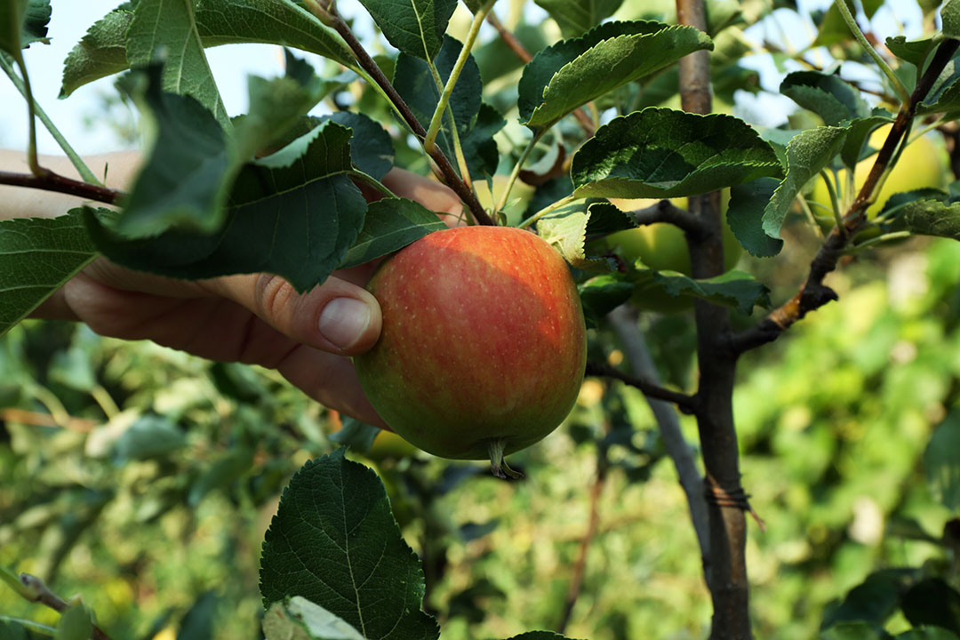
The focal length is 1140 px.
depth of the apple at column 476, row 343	35.0 cm.
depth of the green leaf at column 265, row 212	31.4 cm.
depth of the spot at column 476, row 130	42.8 cm.
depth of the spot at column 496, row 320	35.2 cm.
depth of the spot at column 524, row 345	35.2 cm.
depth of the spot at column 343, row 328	36.4 cm.
